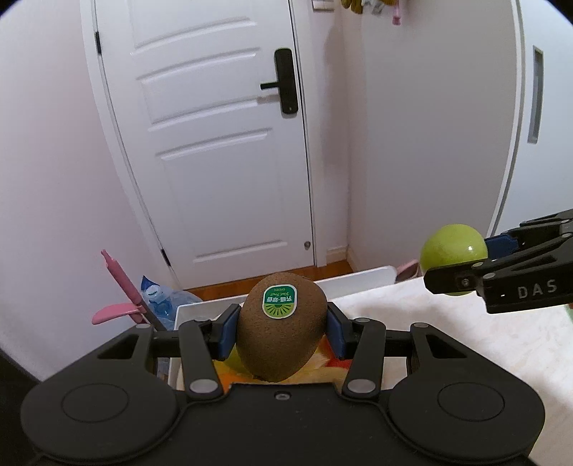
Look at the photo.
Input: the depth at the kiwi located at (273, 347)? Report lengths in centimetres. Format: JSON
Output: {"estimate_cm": 12.0}
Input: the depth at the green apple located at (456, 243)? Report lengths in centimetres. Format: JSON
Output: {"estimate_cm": 15.5}
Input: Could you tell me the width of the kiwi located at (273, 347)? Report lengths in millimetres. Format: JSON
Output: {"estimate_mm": 42}
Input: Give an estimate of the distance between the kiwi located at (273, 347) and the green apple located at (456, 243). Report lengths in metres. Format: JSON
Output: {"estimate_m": 0.138}
